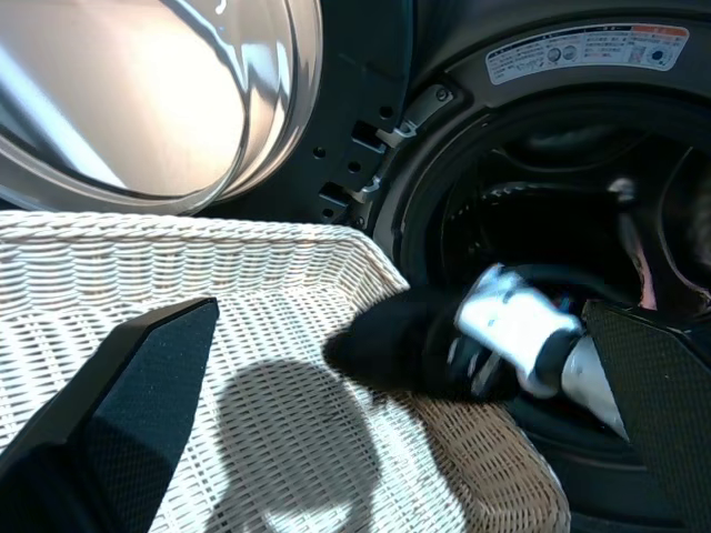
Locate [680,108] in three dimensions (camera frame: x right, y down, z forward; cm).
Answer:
(21.2, -10.5, 27.9)

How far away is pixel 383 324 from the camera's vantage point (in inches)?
14.34

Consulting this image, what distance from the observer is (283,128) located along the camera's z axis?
34.3 cm

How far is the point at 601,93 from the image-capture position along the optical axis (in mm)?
303

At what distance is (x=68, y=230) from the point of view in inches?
10.08

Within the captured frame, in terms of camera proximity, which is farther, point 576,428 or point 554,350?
point 576,428

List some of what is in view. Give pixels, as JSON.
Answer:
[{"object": "door", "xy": [167, 101]}]

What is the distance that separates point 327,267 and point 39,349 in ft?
0.845

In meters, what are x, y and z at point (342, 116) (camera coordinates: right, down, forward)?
(-0.008, -0.124, 0.348)

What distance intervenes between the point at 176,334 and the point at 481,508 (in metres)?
0.384

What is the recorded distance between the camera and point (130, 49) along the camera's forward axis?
27.6 centimetres

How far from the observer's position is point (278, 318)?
1.286ft

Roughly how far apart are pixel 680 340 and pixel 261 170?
1.118 feet

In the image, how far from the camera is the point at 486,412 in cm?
39.4

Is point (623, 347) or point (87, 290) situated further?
point (87, 290)

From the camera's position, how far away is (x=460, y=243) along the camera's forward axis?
20.77 inches

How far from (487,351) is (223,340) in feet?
0.654

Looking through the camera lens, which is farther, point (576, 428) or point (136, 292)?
point (576, 428)
